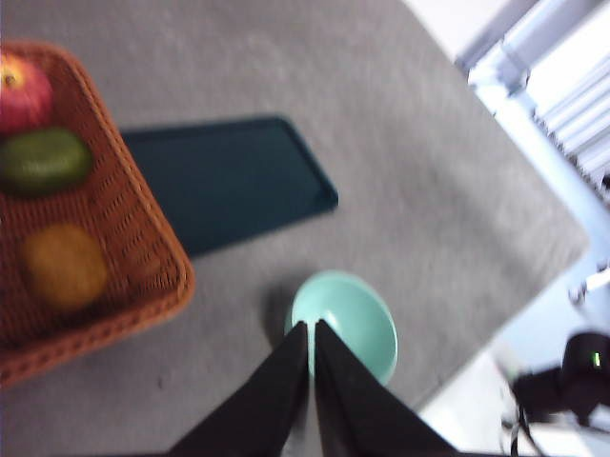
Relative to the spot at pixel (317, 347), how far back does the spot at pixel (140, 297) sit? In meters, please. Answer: approximately 0.262 meters
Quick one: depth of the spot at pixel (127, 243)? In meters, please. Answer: approximately 0.384 meters
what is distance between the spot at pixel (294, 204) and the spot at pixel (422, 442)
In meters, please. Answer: approximately 0.478 meters
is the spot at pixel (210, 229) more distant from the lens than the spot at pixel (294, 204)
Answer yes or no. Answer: no
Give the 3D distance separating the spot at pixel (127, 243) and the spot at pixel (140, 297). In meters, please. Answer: approximately 0.050 meters
